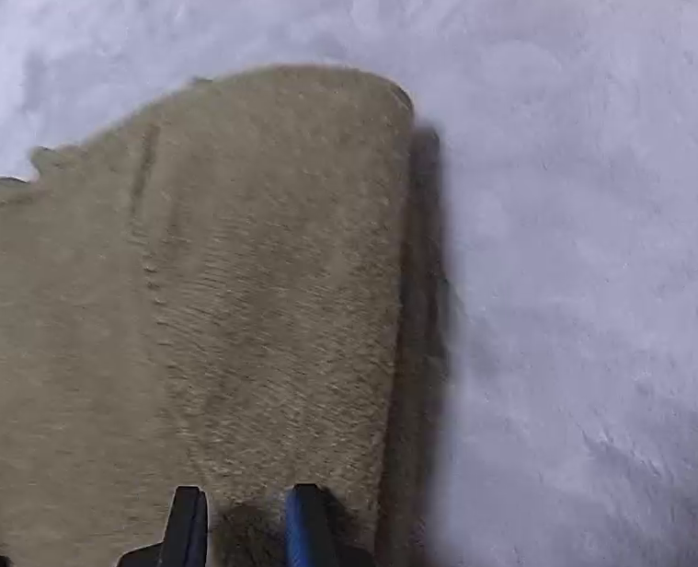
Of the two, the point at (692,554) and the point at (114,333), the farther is the point at (114,333).
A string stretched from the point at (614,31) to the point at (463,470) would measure 5.3 in.
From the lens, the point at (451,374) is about 5.6 in away.
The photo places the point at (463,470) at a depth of 5.1 in.
